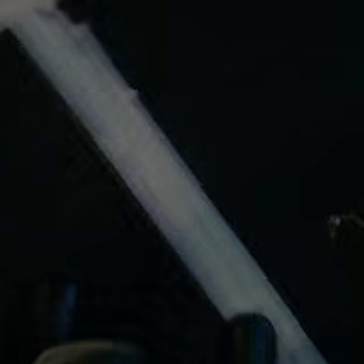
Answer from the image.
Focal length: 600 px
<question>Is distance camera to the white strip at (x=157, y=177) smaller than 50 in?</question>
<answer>yes</answer>
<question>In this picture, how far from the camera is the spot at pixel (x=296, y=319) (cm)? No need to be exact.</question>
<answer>around 72 cm</answer>
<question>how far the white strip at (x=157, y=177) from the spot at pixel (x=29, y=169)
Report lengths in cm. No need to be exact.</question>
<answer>around 14 cm</answer>
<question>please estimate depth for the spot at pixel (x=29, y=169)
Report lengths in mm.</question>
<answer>around 628 mm</answer>
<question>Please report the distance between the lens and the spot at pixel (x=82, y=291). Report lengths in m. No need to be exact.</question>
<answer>around 0.64 m</answer>
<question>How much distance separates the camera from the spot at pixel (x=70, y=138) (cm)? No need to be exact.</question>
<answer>around 64 cm</answer>
